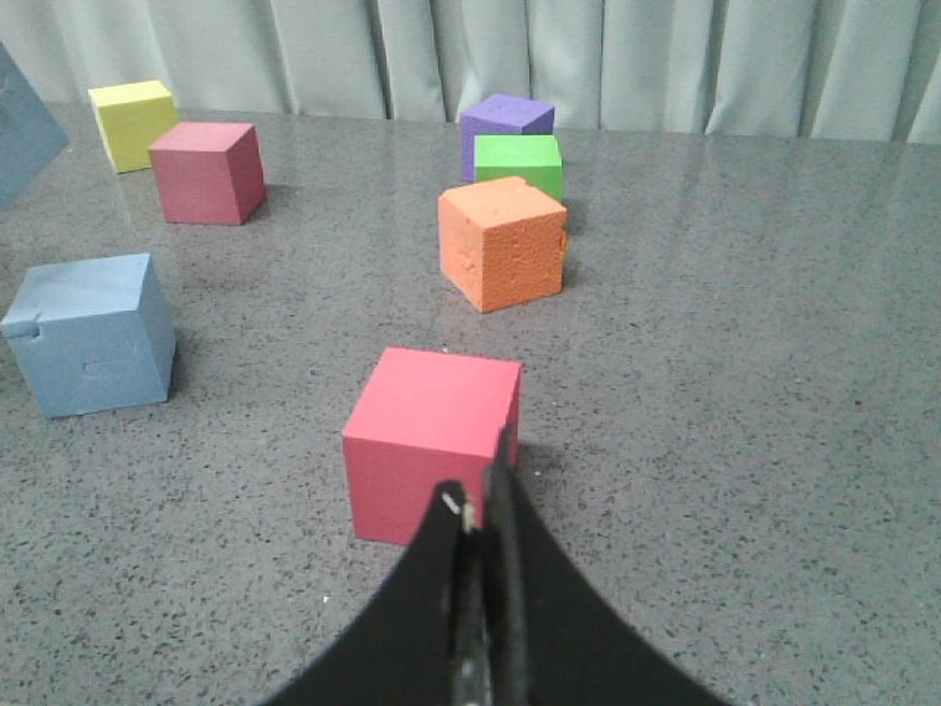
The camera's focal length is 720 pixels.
If air were blown at the pink cube at (208, 162) from the outside inward toward the photo's middle, which way would the pink cube at (208, 162) be pushed, right or left?

right

If the camera's view of one object were obstructed by the other after lining them up, which would be getting obstructed, the notched blue block at (34, 138) or the pink cube at (208, 162)?

the pink cube

Which of the smooth block at (86, 324) or the notched blue block at (34, 138) leaves more empty space between itself and the top of the image?

the smooth block

If both were identical tools, which would look larger to this wrist camera, the purple cube at (502, 113) or the notched blue block at (34, 138)?

the notched blue block

Which fits the blank to make this false, farther from or closer to: 'the pink cube at (208, 162) is ___ the camera than the smooth block at (86, 324)'?

closer to

If this photo were printed on clear film and viewed from the back, would the purple cube at (502, 113) be on the left or right of the pink cube at (208, 162)?

left

